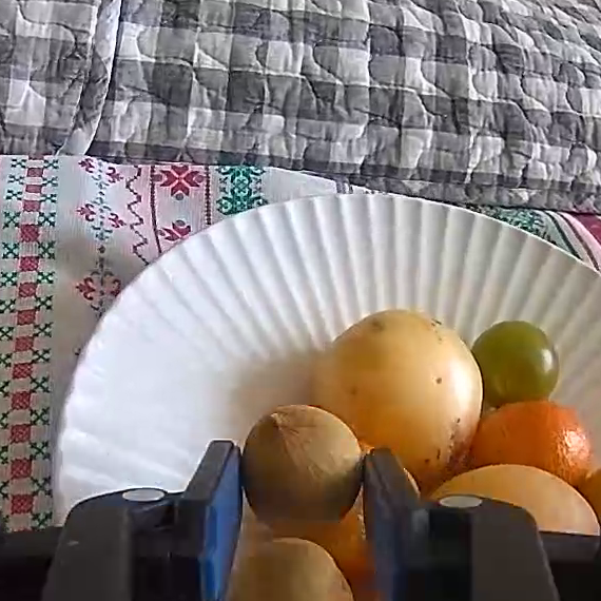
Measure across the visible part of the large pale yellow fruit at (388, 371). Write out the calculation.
True span: about 4.7 cm
Edge pixels: (341, 334), (472, 436)
Apparent span = sqrt((472 - 341)^2 + (436 - 334)^2) = 166 px
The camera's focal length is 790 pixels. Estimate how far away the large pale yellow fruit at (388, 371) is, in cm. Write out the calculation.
Depth = focal length * true span / apparent span = 790 * 4.7 / 166 = 22.4 cm
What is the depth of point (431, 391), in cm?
21.3
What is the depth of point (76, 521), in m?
0.09
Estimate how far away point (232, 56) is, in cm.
31.6
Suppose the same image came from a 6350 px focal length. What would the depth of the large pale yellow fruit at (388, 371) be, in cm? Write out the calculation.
Depth = focal length * true span / apparent span = 6350 * 4.7 / 166 = 179.8 cm
